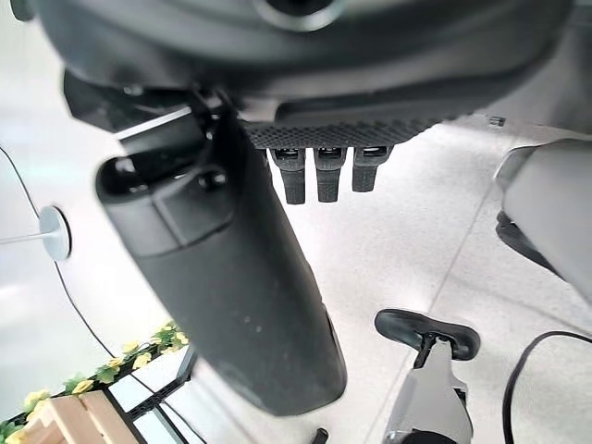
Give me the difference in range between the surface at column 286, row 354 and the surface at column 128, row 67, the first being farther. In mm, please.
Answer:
~41 millimeters.
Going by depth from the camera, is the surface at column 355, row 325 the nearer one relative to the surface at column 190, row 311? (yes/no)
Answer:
No.
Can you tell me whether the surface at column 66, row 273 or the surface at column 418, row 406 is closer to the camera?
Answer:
The surface at column 418, row 406.
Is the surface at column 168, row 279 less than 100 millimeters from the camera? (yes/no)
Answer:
Yes.
